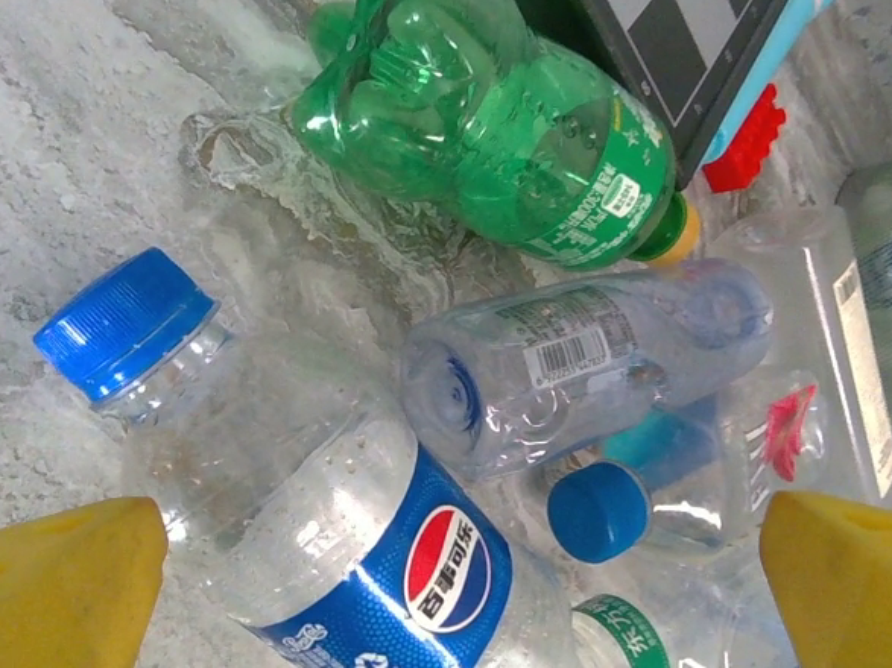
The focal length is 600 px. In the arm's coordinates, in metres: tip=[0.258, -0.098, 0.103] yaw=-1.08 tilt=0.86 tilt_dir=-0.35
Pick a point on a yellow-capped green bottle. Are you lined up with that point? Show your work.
Yellow-capped green bottle: pixel (441, 105)
Going straight down, the gripper lands at: (345, 490)
Offset right in the picture ≈ 0.020 m
Offset up in the picture ≈ 0.084 m
Picture right, in the arm's axes = (cos(yaw), sin(yaw)) = (cos(-1.08), sin(-1.08)) = (0.471, -0.882)
Picture up, in the arm's axes = (-sin(yaw), cos(yaw)) = (0.882, 0.471)
Move = offset right × picture right + offset up × picture up = 0.020 × (0.471, -0.882) + 0.084 × (0.882, 0.471) = (0.084, 0.022) m
Goal = tip + move = (0.258, -0.098) + (0.084, 0.022) = (0.342, -0.076) m
Distance to move = √(0.084² + 0.022²) = 0.087 m
Lined up (within 0.02 m)? 0.087 ≥ 0.02, so no
